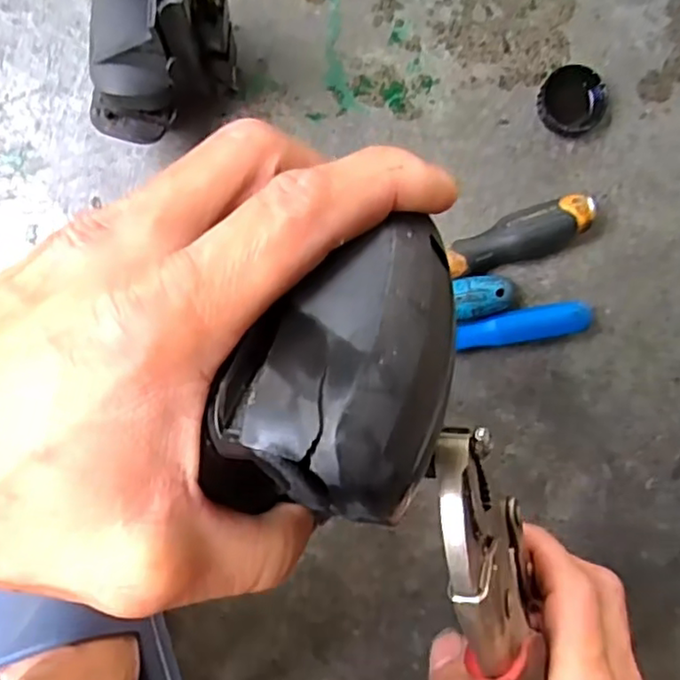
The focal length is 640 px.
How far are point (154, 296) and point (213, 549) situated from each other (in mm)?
62

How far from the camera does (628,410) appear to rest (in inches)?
18.05

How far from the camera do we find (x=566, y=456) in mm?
459

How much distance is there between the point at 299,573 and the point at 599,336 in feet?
0.896

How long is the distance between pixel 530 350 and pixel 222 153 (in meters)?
0.343

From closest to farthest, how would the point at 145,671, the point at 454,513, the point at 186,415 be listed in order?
the point at 186,415, the point at 454,513, the point at 145,671

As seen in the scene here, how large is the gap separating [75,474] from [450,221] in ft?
1.181

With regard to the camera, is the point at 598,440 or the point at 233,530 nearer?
the point at 233,530

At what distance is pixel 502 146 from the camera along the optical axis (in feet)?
1.463

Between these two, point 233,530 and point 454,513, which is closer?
point 233,530

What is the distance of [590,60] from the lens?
0.444m

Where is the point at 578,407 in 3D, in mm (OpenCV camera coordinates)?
(170, 49, 457)

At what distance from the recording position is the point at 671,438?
458mm

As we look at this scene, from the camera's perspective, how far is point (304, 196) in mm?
139

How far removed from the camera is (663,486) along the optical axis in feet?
1.519

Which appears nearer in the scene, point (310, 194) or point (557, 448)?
point (310, 194)

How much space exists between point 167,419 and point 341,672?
0.396 metres

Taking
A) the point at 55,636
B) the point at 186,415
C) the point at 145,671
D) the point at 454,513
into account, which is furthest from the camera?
the point at 145,671

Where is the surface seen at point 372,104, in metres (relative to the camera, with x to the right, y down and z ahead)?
(0.022, -0.163, 0.441)

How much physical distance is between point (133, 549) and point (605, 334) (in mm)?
397

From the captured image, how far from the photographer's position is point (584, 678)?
226 mm

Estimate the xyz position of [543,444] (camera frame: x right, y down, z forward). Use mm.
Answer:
(146, 75, 458)

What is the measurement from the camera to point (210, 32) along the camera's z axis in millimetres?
352
